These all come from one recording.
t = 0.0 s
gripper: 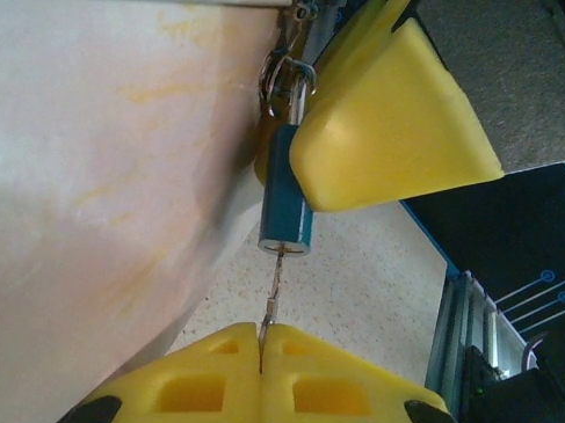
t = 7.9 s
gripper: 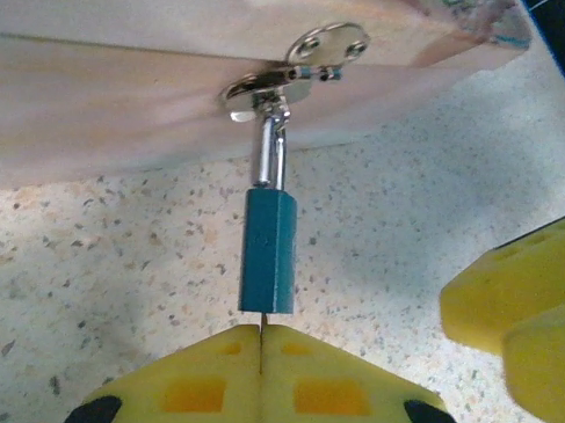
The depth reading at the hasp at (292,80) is 9.6 centimeters.
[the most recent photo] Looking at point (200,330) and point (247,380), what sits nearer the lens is point (247,380).
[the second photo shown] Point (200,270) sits 14.3 centimeters from the camera.
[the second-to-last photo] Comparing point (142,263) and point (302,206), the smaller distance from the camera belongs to point (142,263).
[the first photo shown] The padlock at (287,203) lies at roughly 9.2 centimeters from the camera.
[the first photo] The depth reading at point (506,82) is 8.6 centimeters.
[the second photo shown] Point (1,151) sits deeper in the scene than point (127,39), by 2.5 centimeters.
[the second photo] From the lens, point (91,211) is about 12.6 centimeters away.
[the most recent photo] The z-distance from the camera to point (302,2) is 7.4 centimeters.
